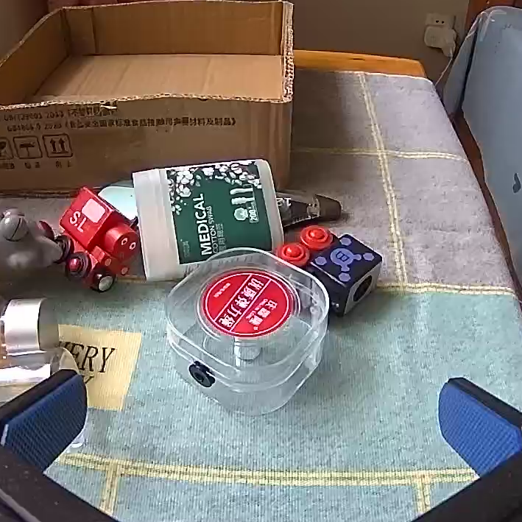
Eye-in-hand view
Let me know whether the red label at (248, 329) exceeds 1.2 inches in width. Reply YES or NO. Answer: YES
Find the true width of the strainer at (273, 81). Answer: I can't spot any strainer.
